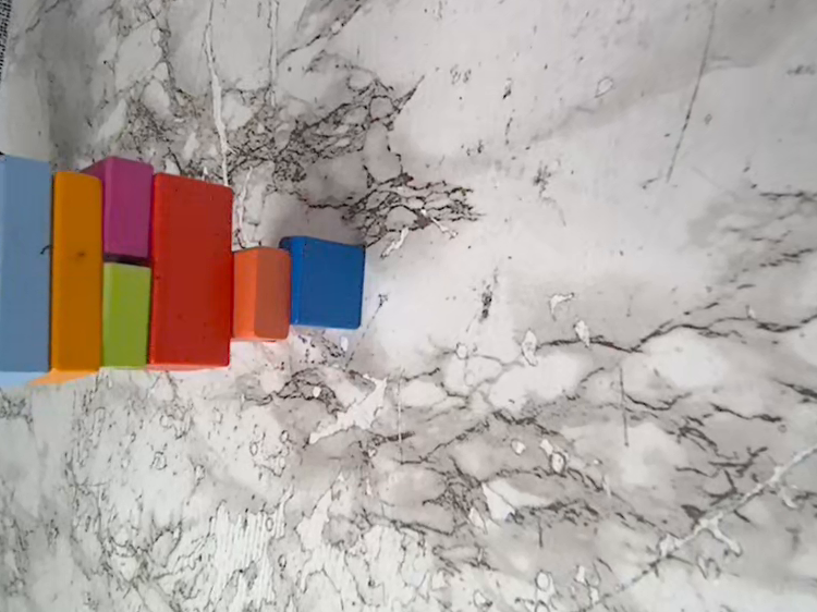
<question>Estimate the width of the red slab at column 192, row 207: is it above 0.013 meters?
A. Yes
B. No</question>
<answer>A. Yes</answer>
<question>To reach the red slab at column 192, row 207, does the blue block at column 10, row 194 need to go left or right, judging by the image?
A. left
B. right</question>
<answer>B. right</answer>
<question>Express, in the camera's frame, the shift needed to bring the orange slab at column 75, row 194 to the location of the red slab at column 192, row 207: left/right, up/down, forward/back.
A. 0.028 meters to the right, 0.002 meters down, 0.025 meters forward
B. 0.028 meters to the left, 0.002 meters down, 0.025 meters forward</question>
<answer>A. 0.028 meters to the right, 0.002 meters down, 0.025 meters forward</answer>
